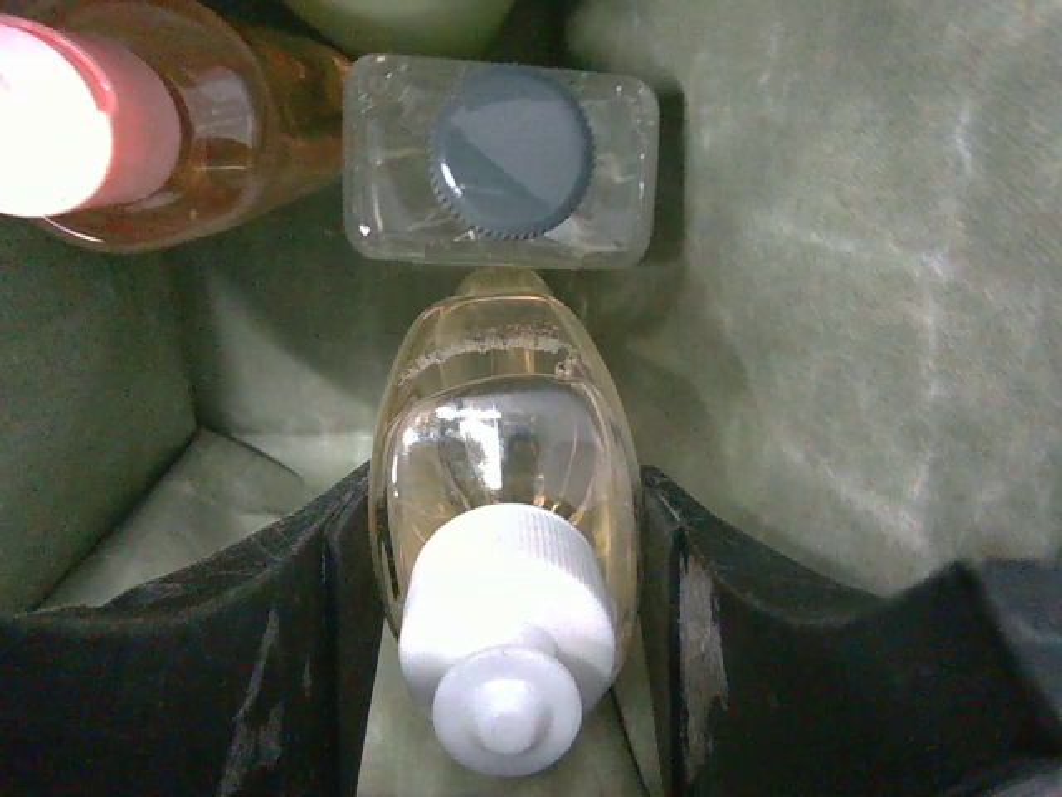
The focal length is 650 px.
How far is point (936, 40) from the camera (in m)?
0.08
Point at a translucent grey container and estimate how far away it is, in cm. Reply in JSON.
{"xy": [485, 165], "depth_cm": 12.7}
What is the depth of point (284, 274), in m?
0.31
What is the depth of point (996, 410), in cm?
7.9
